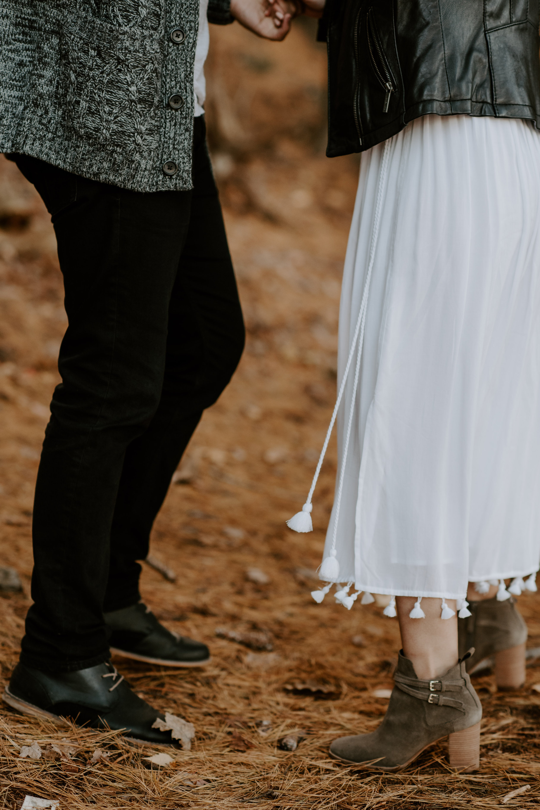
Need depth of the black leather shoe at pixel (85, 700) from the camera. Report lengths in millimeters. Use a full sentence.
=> The distance from the camera to the black leather shoe at pixel (85, 700) is 1632 mm.
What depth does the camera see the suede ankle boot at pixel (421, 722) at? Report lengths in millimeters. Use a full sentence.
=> The distance from the camera to the suede ankle boot at pixel (421, 722) is 1582 mm.
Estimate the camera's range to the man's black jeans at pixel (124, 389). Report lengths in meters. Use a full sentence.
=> The camera sees the man's black jeans at pixel (124, 389) at a depth of 1.606 m.
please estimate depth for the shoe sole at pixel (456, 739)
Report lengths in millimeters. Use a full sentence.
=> From where the picture was taken, the shoe sole at pixel (456, 739) is about 1592 mm away.
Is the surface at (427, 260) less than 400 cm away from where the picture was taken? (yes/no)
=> yes
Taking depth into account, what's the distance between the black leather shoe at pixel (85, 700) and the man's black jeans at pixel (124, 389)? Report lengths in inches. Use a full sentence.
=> The direct distance between the black leather shoe at pixel (85, 700) and the man's black jeans at pixel (124, 389) works out to 18.8 in.
